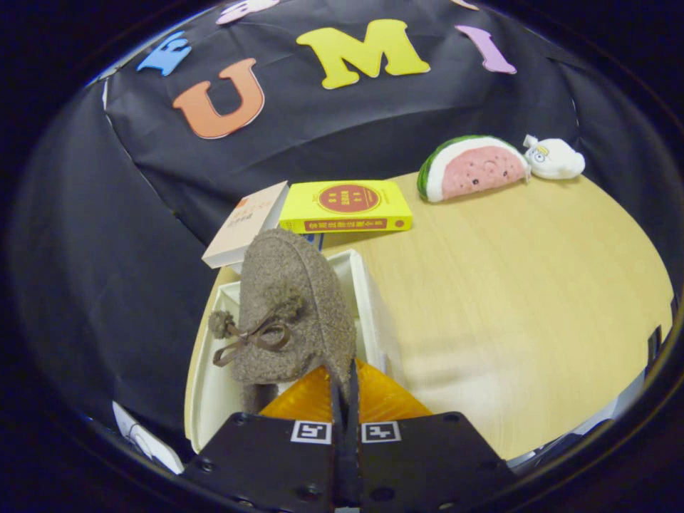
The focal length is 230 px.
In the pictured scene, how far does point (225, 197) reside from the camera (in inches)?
31.34

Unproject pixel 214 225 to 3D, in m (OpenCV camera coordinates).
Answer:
(-0.558, -0.157, 0.887)

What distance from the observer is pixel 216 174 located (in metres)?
0.719

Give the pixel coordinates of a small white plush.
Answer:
(554, 158)

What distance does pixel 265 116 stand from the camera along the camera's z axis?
58.3cm

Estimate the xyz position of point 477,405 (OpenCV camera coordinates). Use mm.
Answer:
(171, 220, 189)

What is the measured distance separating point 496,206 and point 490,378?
1.364 ft

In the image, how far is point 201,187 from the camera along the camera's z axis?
748mm

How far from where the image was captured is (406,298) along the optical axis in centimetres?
36.0

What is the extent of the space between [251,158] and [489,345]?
0.872 meters

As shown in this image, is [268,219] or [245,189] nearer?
[268,219]

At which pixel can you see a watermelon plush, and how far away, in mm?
[473,168], 411 mm

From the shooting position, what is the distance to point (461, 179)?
429 mm

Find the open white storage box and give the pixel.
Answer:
(373, 306)

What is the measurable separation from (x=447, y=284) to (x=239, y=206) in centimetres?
59.4

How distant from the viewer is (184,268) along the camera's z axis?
2.713ft

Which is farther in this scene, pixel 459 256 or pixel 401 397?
pixel 459 256

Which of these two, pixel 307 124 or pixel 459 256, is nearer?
pixel 459 256

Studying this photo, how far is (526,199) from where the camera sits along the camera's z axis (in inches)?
15.92

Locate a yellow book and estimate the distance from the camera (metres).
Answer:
(348, 206), 0.467 metres

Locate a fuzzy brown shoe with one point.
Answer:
(293, 313)

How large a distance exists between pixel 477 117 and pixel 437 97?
17.3cm

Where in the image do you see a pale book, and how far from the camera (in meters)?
(246, 224), 0.493 meters
